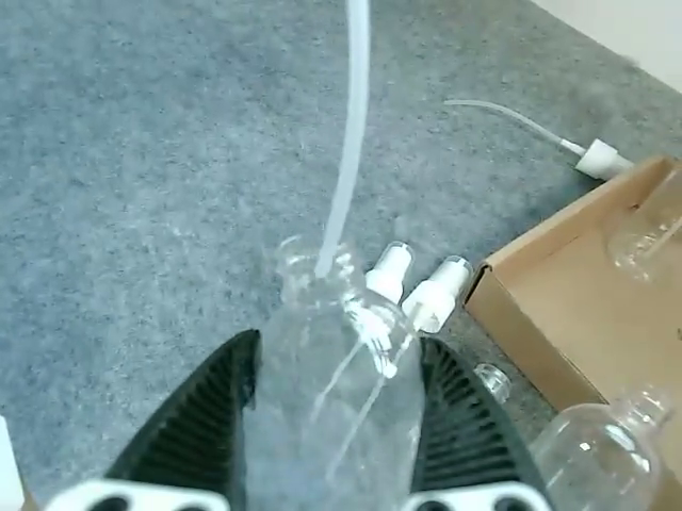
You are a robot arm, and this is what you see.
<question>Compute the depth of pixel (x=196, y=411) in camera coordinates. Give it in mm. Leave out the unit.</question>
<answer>93</answer>
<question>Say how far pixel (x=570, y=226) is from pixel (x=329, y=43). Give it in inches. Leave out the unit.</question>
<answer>9.4</answer>
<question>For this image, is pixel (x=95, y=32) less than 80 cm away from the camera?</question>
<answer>Yes.</answer>
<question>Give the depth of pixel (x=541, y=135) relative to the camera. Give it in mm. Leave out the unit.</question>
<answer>341</answer>
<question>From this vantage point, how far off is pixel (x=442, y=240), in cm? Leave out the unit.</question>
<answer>28.2</answer>
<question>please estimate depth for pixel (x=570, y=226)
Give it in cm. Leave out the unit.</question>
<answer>26.1</answer>
